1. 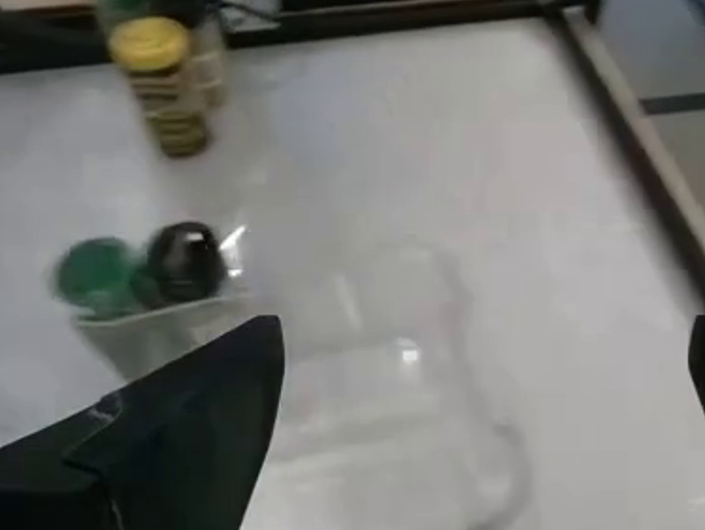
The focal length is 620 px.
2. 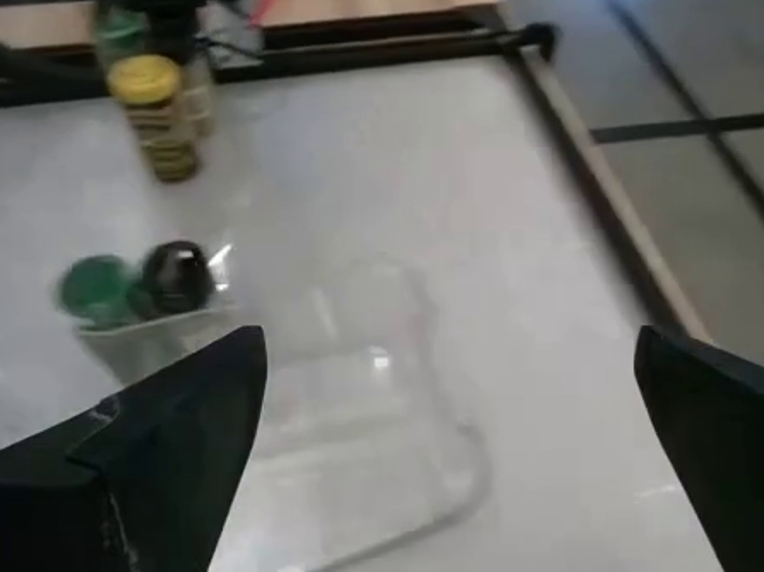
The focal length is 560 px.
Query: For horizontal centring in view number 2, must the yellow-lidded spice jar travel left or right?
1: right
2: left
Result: 1
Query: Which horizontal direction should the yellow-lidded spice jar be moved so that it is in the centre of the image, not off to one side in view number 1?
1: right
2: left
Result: 1
